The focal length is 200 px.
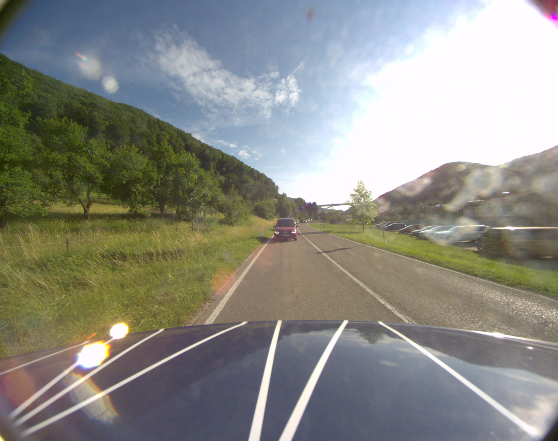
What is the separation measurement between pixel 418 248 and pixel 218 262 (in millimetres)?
12779

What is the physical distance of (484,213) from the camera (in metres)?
34.7

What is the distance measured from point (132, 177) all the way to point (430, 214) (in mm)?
68407

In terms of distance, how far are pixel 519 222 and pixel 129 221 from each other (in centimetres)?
5226

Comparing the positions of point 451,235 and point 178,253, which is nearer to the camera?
point 178,253

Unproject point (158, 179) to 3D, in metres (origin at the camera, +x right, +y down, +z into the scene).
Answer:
(-10.64, -3.82, 17.16)

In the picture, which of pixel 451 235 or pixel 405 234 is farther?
pixel 405 234

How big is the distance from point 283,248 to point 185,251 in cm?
540

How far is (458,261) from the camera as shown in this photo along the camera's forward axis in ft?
29.3

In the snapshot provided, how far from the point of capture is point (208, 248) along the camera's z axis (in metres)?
9.19

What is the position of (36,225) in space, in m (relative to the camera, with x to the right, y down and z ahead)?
(-15.50, 0.19, 12.48)

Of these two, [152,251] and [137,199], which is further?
[137,199]

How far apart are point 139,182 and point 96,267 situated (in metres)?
12.1

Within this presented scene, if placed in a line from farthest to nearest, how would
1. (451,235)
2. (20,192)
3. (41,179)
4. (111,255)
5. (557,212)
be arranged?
(557,212)
(451,235)
(41,179)
(20,192)
(111,255)

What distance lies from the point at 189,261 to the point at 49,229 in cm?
1152

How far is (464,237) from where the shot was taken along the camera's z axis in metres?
19.2

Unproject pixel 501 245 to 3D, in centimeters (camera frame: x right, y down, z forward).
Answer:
(1345, 139, 1191)

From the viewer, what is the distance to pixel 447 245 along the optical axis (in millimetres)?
19392

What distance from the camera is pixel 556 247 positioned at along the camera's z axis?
36.4 feet

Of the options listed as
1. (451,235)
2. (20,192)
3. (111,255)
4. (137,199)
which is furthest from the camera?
(451,235)

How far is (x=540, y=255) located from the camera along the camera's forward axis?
37.0 ft

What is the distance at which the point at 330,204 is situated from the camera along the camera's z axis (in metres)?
59.7

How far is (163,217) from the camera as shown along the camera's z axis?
66.7 feet
